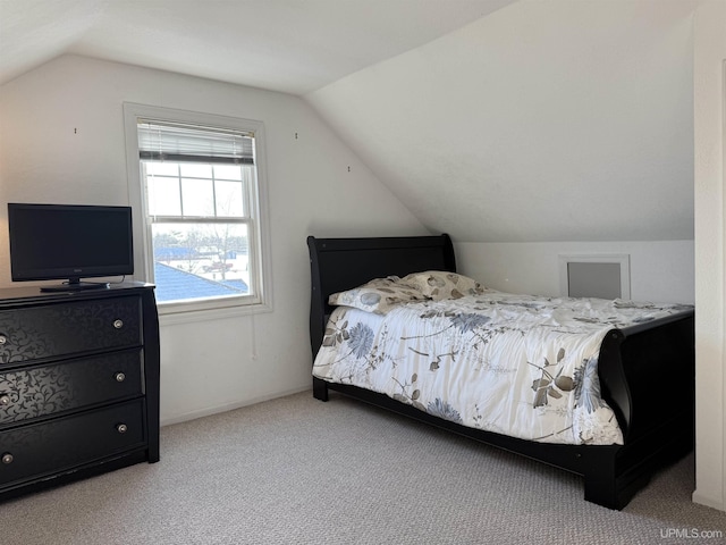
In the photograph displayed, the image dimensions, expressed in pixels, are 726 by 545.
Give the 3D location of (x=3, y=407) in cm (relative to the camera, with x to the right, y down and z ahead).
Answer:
(-161, 60, 244)

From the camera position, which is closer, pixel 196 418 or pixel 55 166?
pixel 55 166

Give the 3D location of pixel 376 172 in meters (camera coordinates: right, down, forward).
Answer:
(0.11, -0.83, 4.50)

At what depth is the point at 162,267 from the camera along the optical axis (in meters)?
3.52

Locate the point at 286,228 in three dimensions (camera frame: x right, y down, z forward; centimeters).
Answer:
(-57, -32, 404)

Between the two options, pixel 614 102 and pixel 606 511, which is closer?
pixel 606 511

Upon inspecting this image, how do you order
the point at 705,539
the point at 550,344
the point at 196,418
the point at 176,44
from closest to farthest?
the point at 705,539 → the point at 550,344 → the point at 176,44 → the point at 196,418

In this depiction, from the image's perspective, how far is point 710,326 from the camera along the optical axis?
226 centimetres

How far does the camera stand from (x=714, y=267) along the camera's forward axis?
7.30 feet

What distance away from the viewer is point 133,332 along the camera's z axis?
2.83 m

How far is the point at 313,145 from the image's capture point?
419 centimetres

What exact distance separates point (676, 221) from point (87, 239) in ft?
11.1

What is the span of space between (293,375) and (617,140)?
8.84 feet

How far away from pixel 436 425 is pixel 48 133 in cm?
273

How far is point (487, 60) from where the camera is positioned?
293 cm

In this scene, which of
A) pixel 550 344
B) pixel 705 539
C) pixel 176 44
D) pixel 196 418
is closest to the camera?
pixel 705 539

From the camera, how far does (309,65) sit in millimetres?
3375

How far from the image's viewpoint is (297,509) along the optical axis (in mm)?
2375

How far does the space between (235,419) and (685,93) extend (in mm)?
3147

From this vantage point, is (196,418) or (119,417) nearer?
(119,417)

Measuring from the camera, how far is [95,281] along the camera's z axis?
3.22 m

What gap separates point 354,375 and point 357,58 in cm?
199

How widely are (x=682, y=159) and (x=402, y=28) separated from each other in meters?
1.63
